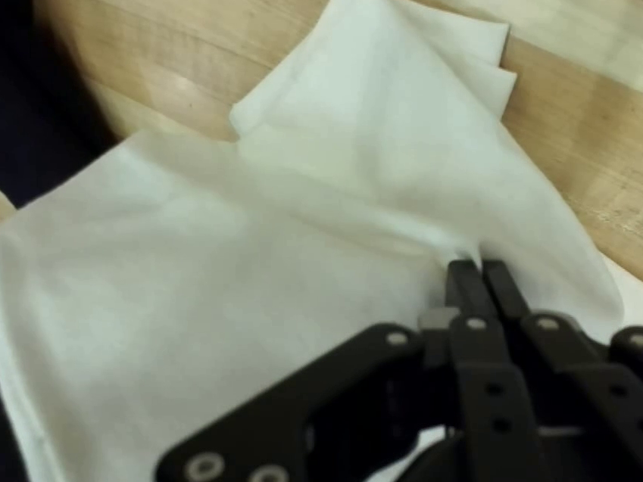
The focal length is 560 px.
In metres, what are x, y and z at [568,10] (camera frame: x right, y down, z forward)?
(0.083, -0.077, 0.179)

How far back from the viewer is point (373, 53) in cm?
19.9

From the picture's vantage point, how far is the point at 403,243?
184mm

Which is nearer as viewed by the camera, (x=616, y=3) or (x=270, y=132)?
(x=616, y=3)

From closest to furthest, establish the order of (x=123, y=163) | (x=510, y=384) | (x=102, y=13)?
(x=510, y=384)
(x=123, y=163)
(x=102, y=13)

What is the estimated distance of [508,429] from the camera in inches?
3.26

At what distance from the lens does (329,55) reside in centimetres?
20.9

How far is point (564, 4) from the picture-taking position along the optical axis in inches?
7.01

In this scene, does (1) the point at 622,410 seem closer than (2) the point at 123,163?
Yes

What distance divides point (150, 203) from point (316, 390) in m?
0.13

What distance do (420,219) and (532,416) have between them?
0.340 feet

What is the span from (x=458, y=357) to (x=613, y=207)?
13.8 cm

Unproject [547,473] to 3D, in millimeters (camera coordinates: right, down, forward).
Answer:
(30, 31, 72)

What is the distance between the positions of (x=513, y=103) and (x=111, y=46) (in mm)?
191

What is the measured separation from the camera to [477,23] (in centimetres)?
19.0

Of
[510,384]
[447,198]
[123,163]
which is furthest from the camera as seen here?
[123,163]

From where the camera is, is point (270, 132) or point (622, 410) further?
point (270, 132)

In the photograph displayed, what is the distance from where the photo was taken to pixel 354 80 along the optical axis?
20.4cm

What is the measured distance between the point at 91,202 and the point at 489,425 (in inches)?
6.85

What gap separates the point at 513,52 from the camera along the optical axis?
0.637 feet

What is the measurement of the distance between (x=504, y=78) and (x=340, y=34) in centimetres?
6.2

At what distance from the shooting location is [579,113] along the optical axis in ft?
0.64

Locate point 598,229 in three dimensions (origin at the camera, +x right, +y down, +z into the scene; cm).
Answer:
(11.4, -0.5, 21.8)
